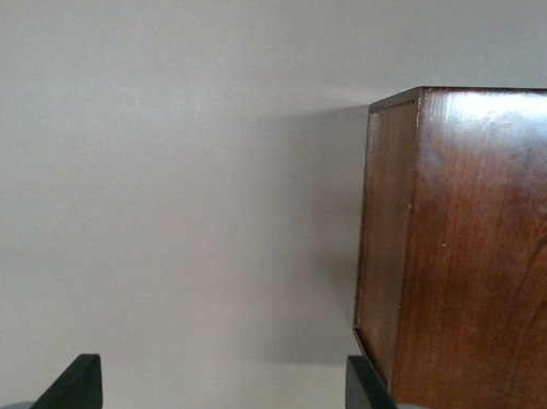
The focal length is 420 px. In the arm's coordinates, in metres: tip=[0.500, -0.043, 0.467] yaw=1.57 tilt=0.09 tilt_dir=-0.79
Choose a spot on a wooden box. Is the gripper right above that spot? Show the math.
Wooden box: pixel (472, 323)
Where the gripper would land: (262, 214)
Gap right in the image ≈ 0.223 m
Gap up in the image ≈ -0.087 m
Image right, in the arm's axes = (cos(yaw), sin(yaw)) = (cos(1.57), sin(1.57)) = (0.001, 1.000)
Image up, in the arm's axes = (-sin(yaw), cos(yaw)) = (-1.000, 0.001)
Move = gap right × image right + gap up × image up = 0.223 × (0.001, 1.000) + (-0.087) × (-1.000, 0.001) = (0.087, 0.223) m
Goal = tip + move = (0.500, -0.043) + (0.087, 0.223) = (0.587, 0.180) m
Length of the move = √(0.087² + 0.223²) = 0.239 m
Lined up (within 0.02 m)? 0.239 ≥ 0.02, so no
